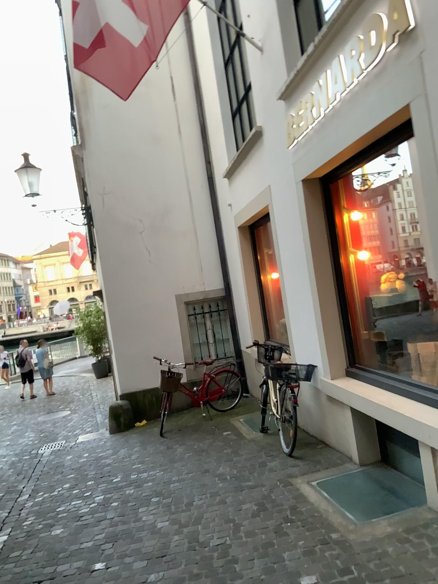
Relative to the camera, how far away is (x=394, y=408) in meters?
3.37

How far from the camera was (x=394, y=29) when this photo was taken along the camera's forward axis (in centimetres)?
279

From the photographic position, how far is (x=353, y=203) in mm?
4520

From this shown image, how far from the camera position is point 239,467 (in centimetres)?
473

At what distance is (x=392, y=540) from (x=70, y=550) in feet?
7.56

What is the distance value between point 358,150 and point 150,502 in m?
3.38

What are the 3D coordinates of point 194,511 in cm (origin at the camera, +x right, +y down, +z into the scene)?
(-19, 178, 385)

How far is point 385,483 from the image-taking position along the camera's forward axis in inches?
145

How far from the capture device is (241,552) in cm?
304

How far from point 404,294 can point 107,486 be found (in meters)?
3.45

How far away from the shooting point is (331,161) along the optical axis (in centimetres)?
394

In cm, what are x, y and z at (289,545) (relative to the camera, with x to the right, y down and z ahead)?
(45, 161, 302)

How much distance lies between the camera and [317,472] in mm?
4223

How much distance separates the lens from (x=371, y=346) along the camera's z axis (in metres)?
4.71

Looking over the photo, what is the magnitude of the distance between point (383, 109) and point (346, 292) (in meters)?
2.03

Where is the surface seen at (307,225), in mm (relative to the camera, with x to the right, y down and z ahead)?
(863, -573, 4668)

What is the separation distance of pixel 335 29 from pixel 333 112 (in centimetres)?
56
